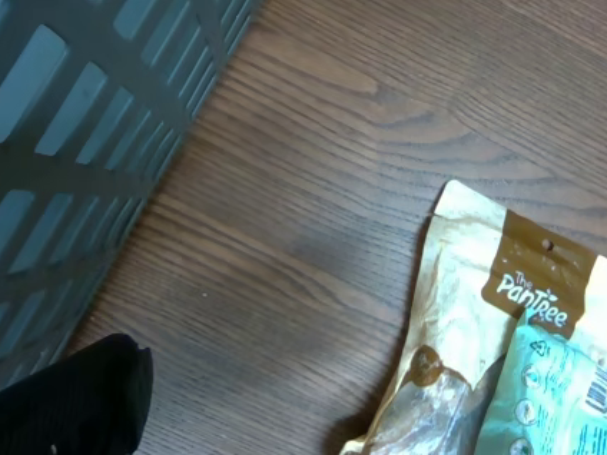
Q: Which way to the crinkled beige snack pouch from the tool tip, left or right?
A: right
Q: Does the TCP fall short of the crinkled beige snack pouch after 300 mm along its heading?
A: No
